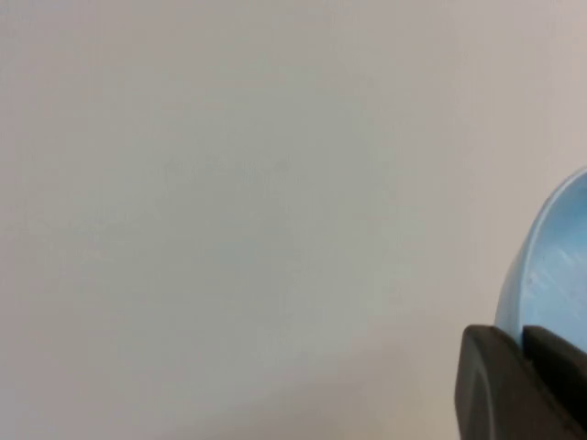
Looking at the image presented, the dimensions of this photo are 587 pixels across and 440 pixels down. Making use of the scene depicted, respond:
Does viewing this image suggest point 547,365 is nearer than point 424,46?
Yes

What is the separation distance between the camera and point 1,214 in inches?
12.05

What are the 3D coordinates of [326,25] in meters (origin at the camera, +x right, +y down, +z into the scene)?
(0.019, -0.127, 0.356)

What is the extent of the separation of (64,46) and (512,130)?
287mm

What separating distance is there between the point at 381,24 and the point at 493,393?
31.9 centimetres

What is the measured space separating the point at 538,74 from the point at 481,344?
33.9cm

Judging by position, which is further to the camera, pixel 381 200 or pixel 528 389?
pixel 381 200

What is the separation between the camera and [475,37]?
38.0cm

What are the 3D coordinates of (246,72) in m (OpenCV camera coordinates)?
(-0.030, -0.093, 0.342)

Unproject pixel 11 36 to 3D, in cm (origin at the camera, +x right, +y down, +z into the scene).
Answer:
(-15.8, -10.5, 31.2)

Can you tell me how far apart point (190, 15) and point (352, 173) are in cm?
13.7

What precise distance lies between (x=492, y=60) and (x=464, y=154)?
0.069 meters

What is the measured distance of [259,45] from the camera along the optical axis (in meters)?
0.345

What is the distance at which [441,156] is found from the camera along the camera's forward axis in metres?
0.368

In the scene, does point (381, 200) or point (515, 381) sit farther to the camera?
point (381, 200)

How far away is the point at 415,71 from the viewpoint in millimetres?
368

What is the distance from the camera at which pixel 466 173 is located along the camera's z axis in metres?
0.372

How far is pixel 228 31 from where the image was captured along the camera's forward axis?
34.1 centimetres

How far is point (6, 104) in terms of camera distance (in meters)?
0.311

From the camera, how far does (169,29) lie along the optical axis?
33.3 centimetres
